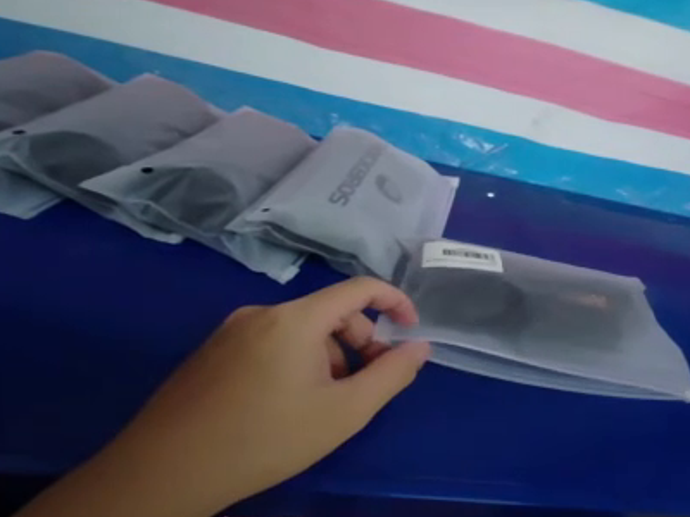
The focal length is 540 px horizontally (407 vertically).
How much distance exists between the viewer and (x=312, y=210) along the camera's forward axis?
1.094 ft

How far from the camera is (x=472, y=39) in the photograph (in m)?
0.442

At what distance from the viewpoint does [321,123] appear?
21.65 inches

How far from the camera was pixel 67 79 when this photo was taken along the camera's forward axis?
425 mm

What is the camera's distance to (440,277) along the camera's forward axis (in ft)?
1.023

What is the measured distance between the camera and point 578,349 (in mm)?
287

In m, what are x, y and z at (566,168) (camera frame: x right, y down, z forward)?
(0.240, -0.129, 0.543)

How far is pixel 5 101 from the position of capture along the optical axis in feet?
1.272

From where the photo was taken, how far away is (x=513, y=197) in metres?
0.622

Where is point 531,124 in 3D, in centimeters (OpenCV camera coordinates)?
(19.1, -18.3, 51.7)

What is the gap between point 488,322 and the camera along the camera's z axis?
29.4 centimetres
